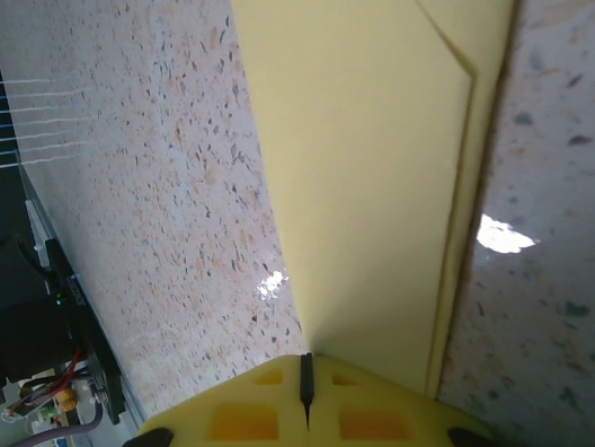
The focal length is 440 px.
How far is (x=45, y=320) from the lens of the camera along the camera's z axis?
371 millimetres

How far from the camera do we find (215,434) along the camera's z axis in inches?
2.65

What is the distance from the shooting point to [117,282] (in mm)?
253

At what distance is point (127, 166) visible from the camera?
180 millimetres

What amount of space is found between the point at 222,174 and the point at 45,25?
206 mm

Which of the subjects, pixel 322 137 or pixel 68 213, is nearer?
pixel 322 137

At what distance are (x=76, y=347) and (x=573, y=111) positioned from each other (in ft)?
1.361

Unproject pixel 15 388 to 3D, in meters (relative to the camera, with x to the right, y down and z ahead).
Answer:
(-0.241, 0.141, 0.378)

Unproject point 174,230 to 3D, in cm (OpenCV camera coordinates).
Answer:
(-4.3, 0.3, 15.4)

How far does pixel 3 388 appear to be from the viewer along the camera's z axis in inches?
14.64

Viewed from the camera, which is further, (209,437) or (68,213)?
(68,213)

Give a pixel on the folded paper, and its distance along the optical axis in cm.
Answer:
(370, 156), 6.6 cm

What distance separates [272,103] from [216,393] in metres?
0.053

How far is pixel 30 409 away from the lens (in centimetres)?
37.5

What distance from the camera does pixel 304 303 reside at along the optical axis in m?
0.092

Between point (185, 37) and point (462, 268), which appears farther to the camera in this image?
point (185, 37)

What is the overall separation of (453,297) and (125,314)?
0.234 meters

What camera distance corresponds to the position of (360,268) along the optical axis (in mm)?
75
